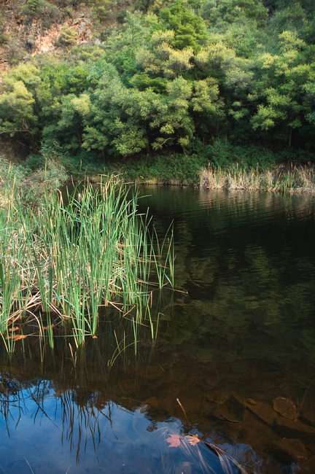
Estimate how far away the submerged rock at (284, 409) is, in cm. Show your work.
Opposite edges: (272, 400), (298, 415)
Actual size ≈ 18.7 cm
Apparent size = √((298 − 272)² + (415 − 400)²) = 30 px
Focal length ≈ 360 px
Distance = focal length × actual size ÷ apparent size = 360 × 18.7 ÷ 30 = 224.4 cm
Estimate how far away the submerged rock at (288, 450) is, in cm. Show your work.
Opposite edges: (273, 441), (307, 457)
Actual size ≈ 20.5 cm
Apparent size = √((307 − 273)² + (457 − 441)²) = 38 px
Distance = focal length × actual size ÷ apparent size = 360 × 20.5 ÷ 38 = 194.2 cm
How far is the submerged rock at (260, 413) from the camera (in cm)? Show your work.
Opposite edges: (245, 400), (273, 424)
Actual size ≈ 23.2 cm
Apparent size = √((273 − 245)² + (424 − 400)²) = 37 px
Distance = focal length × actual size ÷ apparent size = 360 × 23.2 ÷ 37 = 225.7 cm
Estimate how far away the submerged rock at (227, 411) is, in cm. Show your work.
Opposite edges: (213, 412), (244, 412)
Actual size ≈ 19.6 cm
Apparent size = 244 − 213 = 31 px
Distance = focal length × actual size ÷ apparent size = 360 × 19.6 ÷ 31 = 227.6 cm
